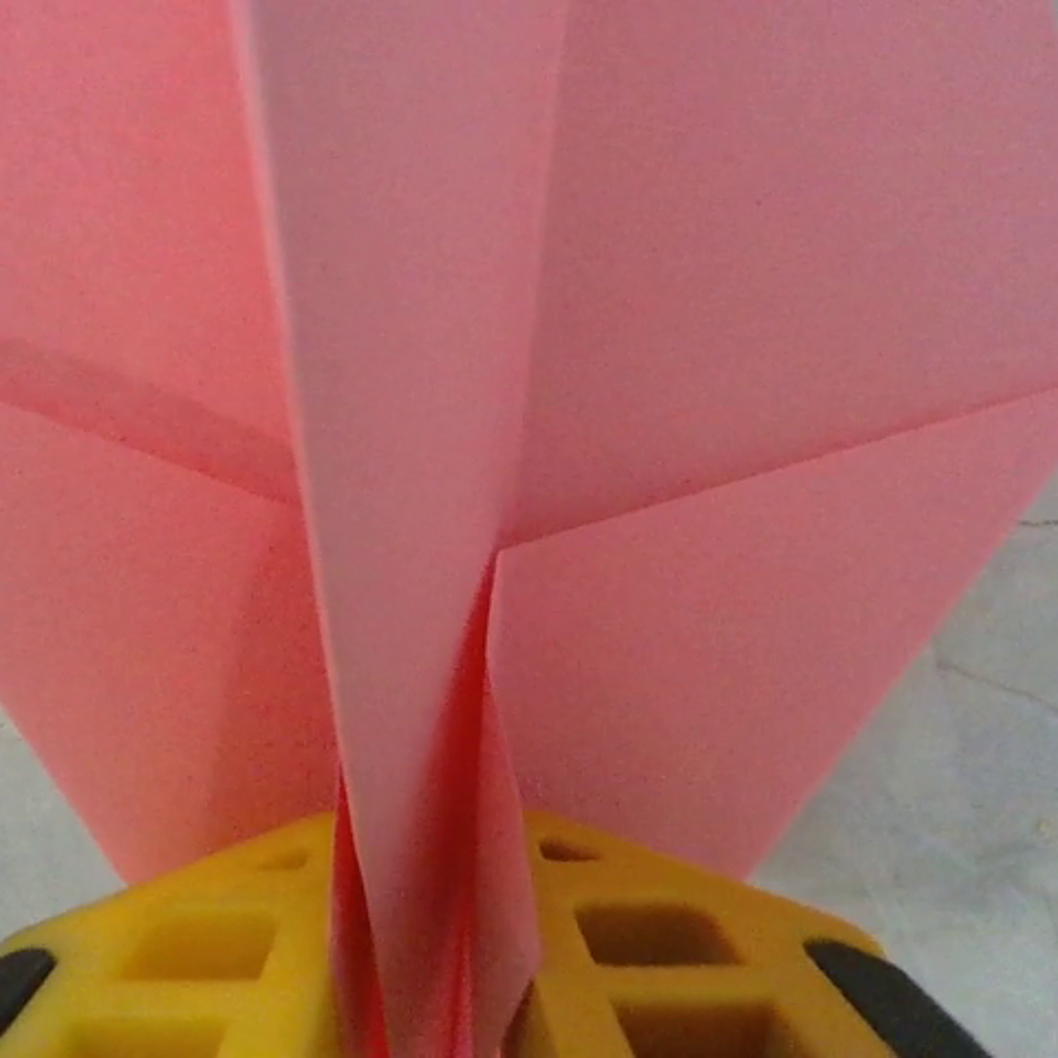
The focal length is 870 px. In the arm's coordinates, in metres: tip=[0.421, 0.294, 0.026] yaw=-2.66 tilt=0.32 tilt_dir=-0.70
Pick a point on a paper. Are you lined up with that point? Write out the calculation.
Paper: pixel (490, 408)
Going straight down, the gripper lands at: (422, 858)
Error right in the image ≈ 0.007 m
Error up in the image ≈ 0.048 m
Image right, in the arm's axes = (cos(yaw), sin(yaw)) = (cos(-2.66), sin(-2.66)) = (-0.886, -0.463)
Image up, in the arm's axes = (-sin(yaw), cos(yaw)) = (0.463, -0.886)
Move = error right × image right + error up × image up = 0.007 × (-0.886, -0.463) + 0.048 × (0.463, -0.886) = (0.016, -0.046) m
Goal = tip + move = (0.421, 0.294) + (0.016, -0.046) = (0.437, 0.248) m
Length of the move = √(0.016² + (-0.046)²) = 0.049 m
Lined up (within 0.02 m)? 0.049 ≥ 0.02, so no
